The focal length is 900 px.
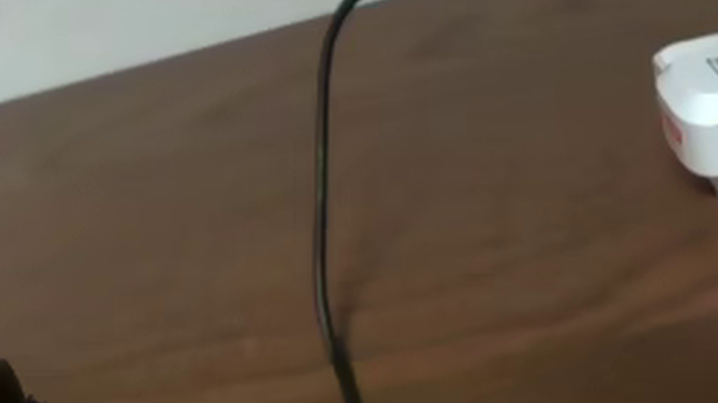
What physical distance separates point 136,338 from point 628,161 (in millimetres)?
229

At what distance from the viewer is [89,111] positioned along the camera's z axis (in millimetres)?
615

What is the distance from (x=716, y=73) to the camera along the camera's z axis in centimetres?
32.6

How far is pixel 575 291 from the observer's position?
0.342m

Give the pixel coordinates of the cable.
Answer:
(321, 166)

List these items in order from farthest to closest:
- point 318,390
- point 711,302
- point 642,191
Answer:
1. point 642,191
2. point 318,390
3. point 711,302

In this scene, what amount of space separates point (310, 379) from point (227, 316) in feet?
0.207

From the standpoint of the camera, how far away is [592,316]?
12.97 inches

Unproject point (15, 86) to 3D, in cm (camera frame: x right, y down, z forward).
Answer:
(-23.9, -8.2, 65.1)

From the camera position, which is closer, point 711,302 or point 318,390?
point 711,302

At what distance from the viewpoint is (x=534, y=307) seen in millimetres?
343

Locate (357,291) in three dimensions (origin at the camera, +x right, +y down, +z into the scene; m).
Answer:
(0.001, 0.037, 0.385)

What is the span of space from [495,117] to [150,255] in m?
0.185

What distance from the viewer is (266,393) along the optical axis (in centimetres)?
35.6

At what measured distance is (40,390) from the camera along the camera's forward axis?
400 mm

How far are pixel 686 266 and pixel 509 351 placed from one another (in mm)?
75

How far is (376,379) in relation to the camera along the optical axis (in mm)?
341

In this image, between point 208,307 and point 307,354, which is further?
point 208,307
